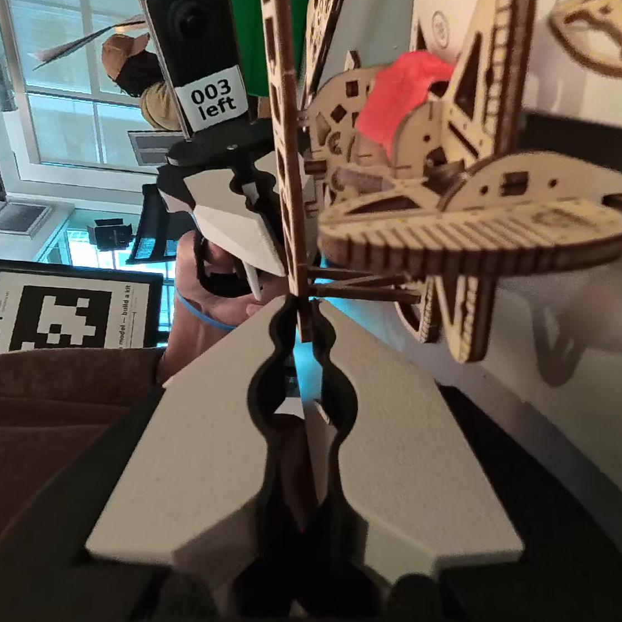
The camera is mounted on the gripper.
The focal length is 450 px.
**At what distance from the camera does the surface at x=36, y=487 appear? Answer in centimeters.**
32.2 cm.

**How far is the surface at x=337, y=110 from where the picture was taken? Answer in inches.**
5.0 in.

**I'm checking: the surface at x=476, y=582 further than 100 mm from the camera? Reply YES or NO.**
NO.

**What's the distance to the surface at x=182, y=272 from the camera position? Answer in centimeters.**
29.4 cm.

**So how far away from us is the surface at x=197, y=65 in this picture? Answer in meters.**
0.264 m.

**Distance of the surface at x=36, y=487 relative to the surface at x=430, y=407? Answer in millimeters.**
346 mm.

